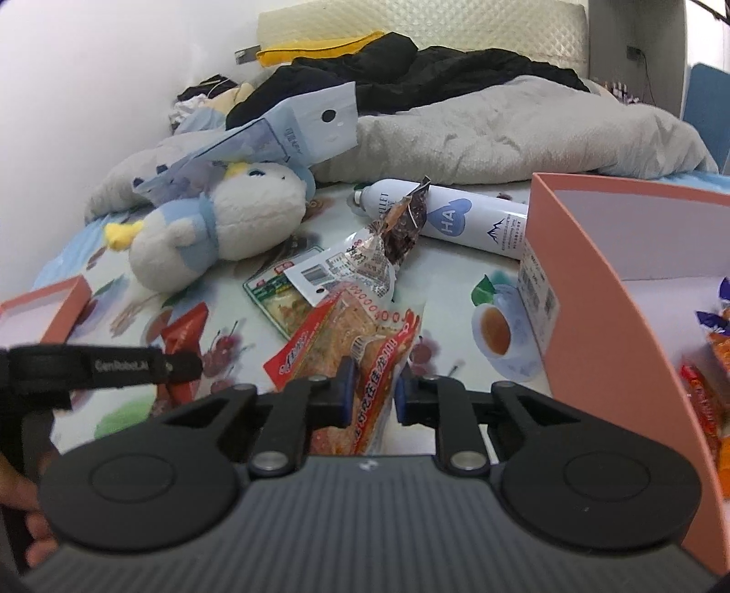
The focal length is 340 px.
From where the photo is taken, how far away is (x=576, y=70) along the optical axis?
4.362ft

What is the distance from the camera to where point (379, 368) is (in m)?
0.126

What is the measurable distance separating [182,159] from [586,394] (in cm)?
42.4

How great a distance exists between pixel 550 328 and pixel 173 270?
0.355m

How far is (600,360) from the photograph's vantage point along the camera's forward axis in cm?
14.3

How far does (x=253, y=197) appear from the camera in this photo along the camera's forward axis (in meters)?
0.333

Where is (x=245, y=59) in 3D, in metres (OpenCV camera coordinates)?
(-0.739, -1.317, 1.587)

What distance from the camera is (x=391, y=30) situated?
137.1 centimetres

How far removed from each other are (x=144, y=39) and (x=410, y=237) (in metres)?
1.802

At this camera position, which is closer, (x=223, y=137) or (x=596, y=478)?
(x=596, y=478)

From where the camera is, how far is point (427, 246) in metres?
0.372

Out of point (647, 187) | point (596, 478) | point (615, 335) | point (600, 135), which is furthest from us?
point (600, 135)

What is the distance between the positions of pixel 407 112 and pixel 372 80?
0.153 m

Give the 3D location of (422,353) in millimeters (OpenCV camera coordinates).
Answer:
(41, 57, 262)

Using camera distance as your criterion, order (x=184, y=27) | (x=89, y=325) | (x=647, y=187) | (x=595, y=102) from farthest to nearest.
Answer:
(x=184, y=27) > (x=595, y=102) > (x=89, y=325) > (x=647, y=187)

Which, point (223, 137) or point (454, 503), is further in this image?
point (223, 137)

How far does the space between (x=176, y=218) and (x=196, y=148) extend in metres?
0.352

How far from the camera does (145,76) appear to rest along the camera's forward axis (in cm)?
115.4

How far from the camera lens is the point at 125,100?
106.5 cm

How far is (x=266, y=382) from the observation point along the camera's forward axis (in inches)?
10.00

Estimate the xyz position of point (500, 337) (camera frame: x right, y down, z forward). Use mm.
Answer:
(108, 46, 265)

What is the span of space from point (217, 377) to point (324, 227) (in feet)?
0.779

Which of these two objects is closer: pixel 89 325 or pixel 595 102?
pixel 89 325
